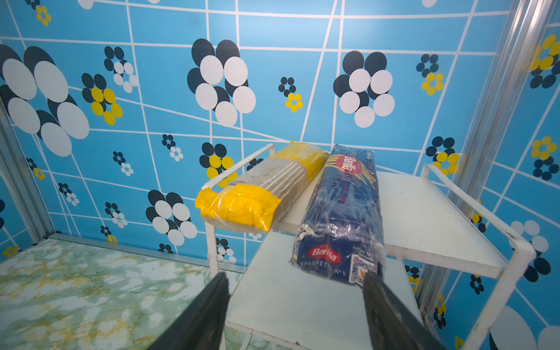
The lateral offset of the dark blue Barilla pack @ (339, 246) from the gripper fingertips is 3 centimeters right.
